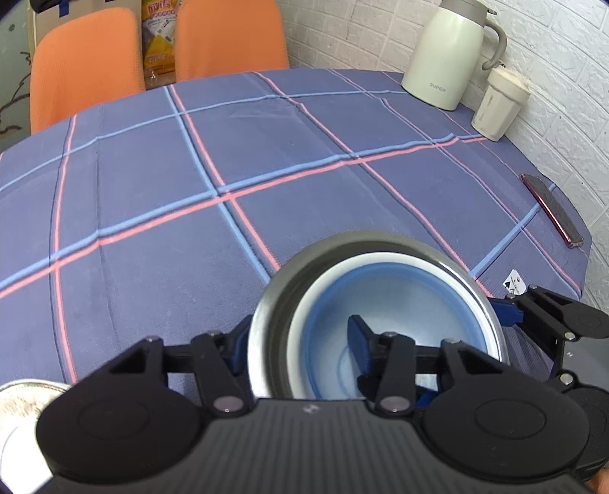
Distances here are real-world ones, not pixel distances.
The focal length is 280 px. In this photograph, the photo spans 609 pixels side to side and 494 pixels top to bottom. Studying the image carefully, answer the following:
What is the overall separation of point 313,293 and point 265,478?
8.9 centimetres

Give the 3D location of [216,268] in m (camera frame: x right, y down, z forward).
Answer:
(-0.065, 0.011, 0.182)

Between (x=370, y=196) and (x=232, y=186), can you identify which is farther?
(x=370, y=196)

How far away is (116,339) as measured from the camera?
0.137m

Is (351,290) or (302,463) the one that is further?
(351,290)

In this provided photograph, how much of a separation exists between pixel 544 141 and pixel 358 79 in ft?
1.342

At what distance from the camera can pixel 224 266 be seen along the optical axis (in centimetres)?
18.5

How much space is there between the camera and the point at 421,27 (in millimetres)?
506

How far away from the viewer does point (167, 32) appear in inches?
28.73

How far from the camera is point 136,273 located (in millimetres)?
166

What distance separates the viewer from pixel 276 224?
0.708 feet

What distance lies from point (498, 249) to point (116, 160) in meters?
0.407

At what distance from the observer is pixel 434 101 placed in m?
0.467

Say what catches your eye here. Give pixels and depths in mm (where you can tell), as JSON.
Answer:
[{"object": "phone", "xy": [552, 209], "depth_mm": 341}, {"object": "blue bowl", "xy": [400, 300], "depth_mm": 151}, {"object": "metal bowl", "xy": [267, 312], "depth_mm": 117}, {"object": "blue plaid tabletop", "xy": [152, 213], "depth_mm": 198}, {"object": "speckled plate", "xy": [23, 403]}, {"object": "small cream cup", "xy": [499, 103], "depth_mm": 389}]

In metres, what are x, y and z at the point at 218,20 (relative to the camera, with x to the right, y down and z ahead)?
(-0.284, -0.690, 0.596)

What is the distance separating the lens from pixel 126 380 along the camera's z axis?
0.195ft

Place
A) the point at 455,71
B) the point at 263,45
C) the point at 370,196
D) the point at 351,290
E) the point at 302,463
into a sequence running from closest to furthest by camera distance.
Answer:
the point at 302,463 < the point at 351,290 < the point at 370,196 < the point at 455,71 < the point at 263,45

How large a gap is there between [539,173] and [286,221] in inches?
21.18
